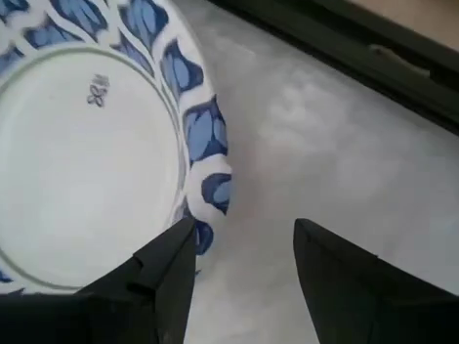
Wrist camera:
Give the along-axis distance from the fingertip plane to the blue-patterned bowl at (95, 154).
about 3.2 inches

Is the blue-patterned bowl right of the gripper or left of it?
left

